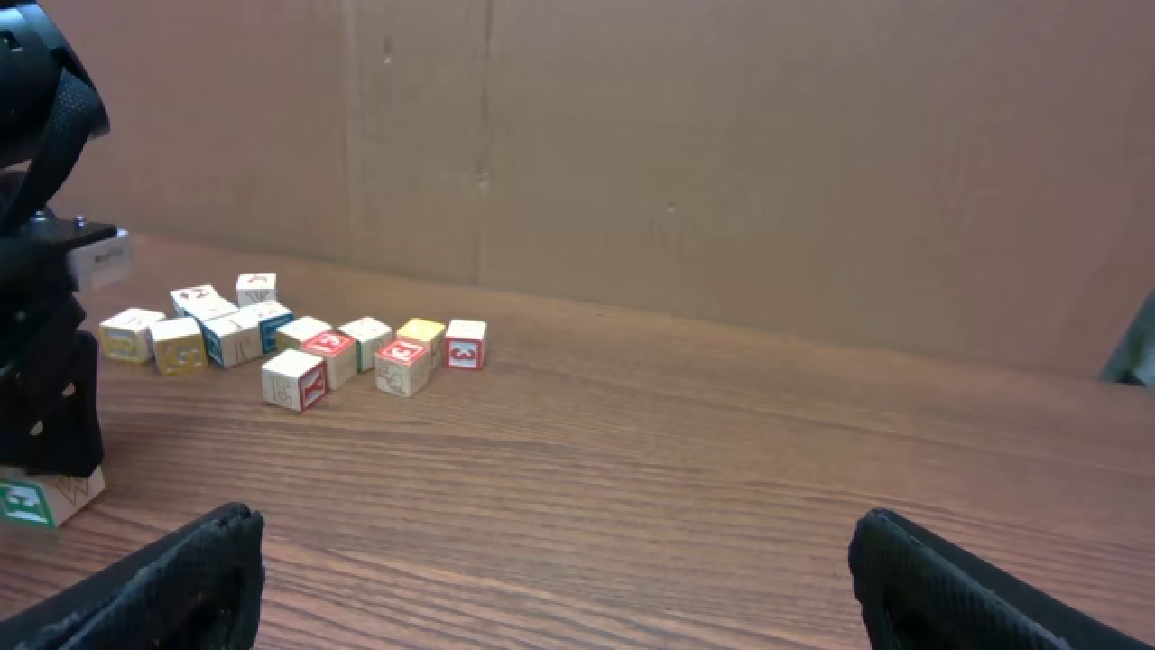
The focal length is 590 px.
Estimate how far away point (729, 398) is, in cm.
48.6
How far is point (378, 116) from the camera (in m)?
0.585
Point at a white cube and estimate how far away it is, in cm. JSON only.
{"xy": [370, 333], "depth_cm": 45.8}
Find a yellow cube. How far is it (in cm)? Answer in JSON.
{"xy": [177, 342], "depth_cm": 42.7}
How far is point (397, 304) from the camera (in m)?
0.578
